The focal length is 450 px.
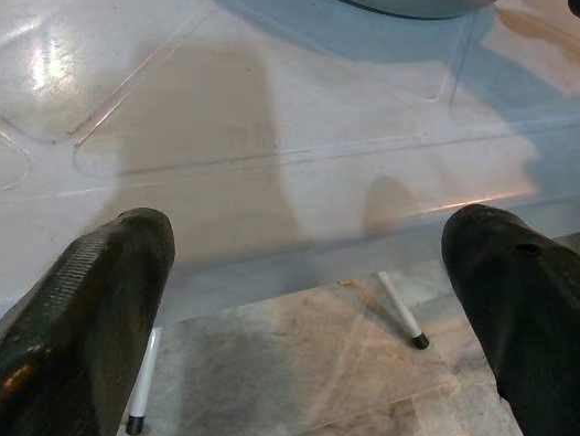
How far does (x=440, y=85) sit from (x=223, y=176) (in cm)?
11.2

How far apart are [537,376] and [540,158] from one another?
0.142 metres

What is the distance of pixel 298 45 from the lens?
0.194m

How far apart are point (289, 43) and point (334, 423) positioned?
780 mm

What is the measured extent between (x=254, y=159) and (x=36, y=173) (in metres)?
0.070

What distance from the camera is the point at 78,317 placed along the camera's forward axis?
6.0cm

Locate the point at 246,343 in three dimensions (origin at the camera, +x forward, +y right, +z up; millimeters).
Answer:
(860, -85, -243)

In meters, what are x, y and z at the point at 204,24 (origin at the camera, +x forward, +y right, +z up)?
(0.191, -0.038, 0.085)

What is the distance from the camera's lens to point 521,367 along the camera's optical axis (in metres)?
0.073

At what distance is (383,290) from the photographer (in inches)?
37.96

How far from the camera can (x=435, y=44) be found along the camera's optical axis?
21.4 centimetres

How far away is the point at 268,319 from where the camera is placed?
0.890 meters

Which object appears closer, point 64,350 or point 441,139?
point 64,350

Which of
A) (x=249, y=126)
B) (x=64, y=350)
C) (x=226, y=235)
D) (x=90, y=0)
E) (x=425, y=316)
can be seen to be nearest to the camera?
(x=64, y=350)

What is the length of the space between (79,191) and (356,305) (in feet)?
2.782

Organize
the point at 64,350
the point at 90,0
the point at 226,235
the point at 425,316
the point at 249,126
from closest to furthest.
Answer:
the point at 64,350 → the point at 226,235 → the point at 249,126 → the point at 90,0 → the point at 425,316

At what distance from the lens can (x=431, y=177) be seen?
0.546ft

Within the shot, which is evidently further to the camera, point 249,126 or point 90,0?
point 90,0

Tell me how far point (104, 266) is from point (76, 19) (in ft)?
0.504

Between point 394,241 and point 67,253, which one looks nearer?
point 67,253

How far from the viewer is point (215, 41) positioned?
186mm

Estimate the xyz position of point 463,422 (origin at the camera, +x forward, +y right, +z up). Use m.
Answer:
(0.862, 0.336, -0.394)

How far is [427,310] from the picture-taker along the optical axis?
0.960 m
